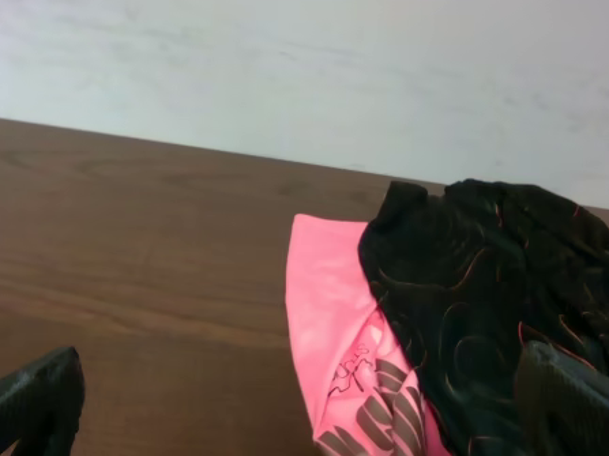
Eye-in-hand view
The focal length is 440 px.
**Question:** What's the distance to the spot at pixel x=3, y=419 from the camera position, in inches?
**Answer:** 2.8

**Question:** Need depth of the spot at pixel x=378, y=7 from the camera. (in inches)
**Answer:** 20.4

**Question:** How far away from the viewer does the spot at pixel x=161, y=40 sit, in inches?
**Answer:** 21.1

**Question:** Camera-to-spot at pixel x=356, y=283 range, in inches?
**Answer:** 15.3

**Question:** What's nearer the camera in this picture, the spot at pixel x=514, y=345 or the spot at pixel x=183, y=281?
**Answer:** spot at pixel x=514, y=345

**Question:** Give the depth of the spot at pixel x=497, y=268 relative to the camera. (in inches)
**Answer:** 16.2

